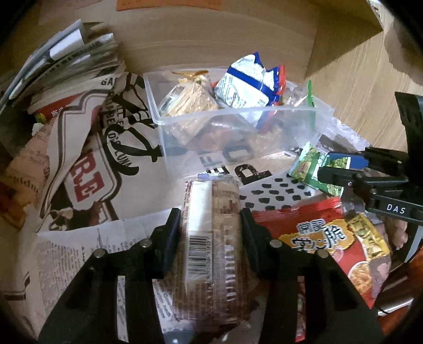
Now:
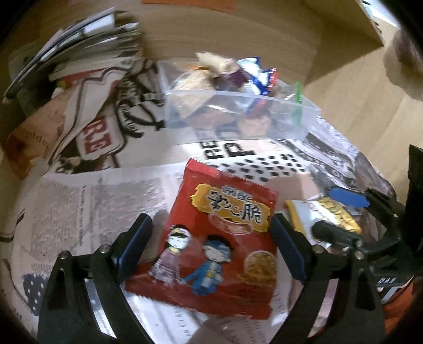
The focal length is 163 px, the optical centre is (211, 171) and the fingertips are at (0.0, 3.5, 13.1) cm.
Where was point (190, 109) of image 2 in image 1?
[190, 134]
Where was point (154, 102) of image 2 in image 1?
[146, 123]
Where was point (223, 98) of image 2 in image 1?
[228, 116]
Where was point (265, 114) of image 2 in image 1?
[277, 124]
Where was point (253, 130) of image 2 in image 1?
[266, 145]
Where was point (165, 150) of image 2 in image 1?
[167, 187]
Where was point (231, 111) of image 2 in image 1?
[239, 127]
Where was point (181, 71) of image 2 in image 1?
[173, 81]
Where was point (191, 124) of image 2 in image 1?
[194, 149]
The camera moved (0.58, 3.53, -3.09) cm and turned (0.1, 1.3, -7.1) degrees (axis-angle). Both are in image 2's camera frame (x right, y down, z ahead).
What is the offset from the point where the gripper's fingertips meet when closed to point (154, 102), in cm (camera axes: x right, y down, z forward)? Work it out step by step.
Same point in image 1: (146, 123)
Lens distortion: too large to triangulate
Estimated depth ≈ 25.4 cm
Right of the camera ≈ -9.8 cm
Down from the camera ≈ -11.8 cm
From the fingertips = (right, down, depth) - fingertips = (-9.8, -11.8, 25.4) - (0.0, 3.5, 13.1) = (-9.8, -15.3, 12.3) cm
Would closing now pinch that exact spot? no
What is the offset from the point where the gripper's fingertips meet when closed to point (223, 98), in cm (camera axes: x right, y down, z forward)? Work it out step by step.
Same point in image 1: (228, 116)
Lens distortion: too large to triangulate
Estimated depth ≈ 16.0 cm
Right of the camera ≈ 1.3 cm
Down from the camera ≈ -7.6 cm
From the fingertips = (right, down, depth) - fingertips = (1.3, -7.6, 16.0) - (0.0, 3.5, 13.1) = (1.3, -11.1, 2.9) cm
Would closing now pinch that exact spot? no
